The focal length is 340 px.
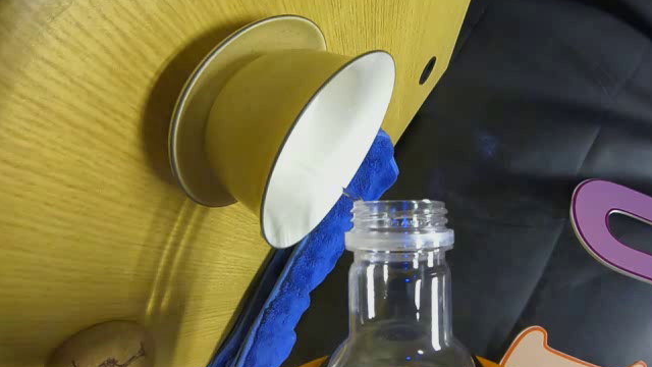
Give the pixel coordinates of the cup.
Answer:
[309, 138]

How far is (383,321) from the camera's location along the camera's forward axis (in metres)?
0.103

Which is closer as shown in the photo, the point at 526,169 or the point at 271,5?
the point at 271,5

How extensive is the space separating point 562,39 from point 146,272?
2.461 feet

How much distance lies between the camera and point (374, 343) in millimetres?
101

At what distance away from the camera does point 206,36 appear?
130mm

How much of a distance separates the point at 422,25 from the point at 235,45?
319mm

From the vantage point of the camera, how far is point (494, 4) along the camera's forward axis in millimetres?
530

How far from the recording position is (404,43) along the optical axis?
340mm

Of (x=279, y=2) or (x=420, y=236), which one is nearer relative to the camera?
(x=420, y=236)

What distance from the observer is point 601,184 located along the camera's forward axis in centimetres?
42.0

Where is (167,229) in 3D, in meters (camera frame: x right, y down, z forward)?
(-0.099, 0.028, 0.180)

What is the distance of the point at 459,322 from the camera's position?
0.544 metres

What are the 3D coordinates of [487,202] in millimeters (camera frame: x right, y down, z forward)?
(297, 36, 543)

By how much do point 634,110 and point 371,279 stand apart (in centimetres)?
72.5

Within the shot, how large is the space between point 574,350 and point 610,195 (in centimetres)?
36.2

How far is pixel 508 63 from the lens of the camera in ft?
1.700
